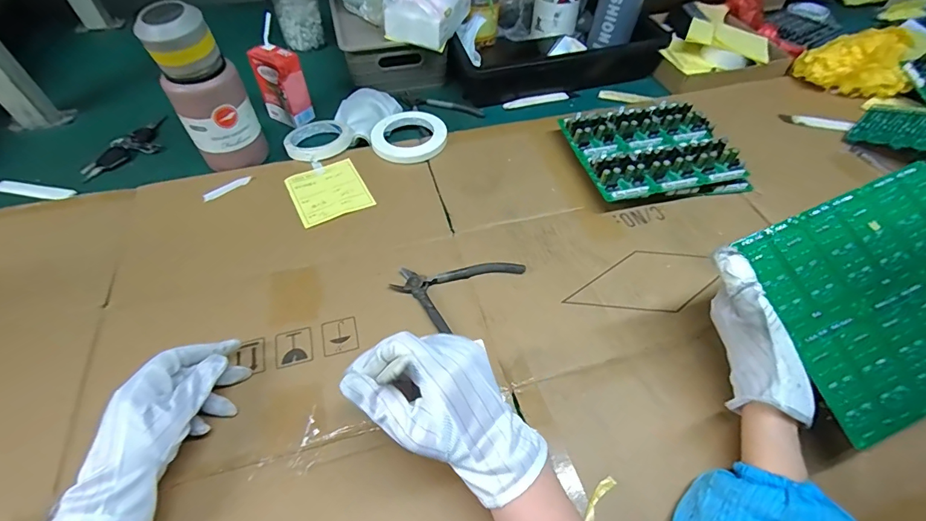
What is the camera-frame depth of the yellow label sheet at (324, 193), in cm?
58.3
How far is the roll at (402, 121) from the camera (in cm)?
64.2
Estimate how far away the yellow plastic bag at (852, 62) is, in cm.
72.2
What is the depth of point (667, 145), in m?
0.58
